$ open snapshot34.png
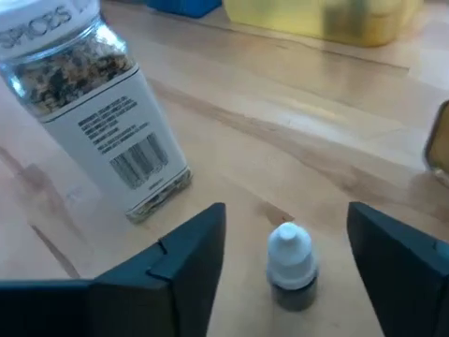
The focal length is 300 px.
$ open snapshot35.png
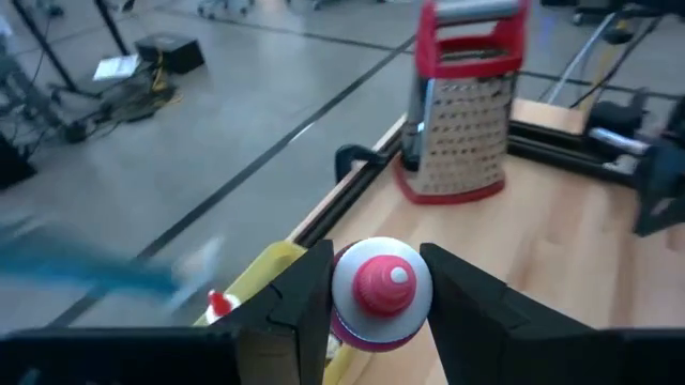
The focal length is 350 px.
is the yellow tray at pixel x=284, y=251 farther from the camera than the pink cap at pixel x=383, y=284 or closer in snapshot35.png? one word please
farther
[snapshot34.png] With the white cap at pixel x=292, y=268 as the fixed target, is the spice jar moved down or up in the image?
down
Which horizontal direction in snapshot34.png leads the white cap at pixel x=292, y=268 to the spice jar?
left
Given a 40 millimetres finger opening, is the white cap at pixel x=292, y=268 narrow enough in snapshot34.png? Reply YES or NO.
YES
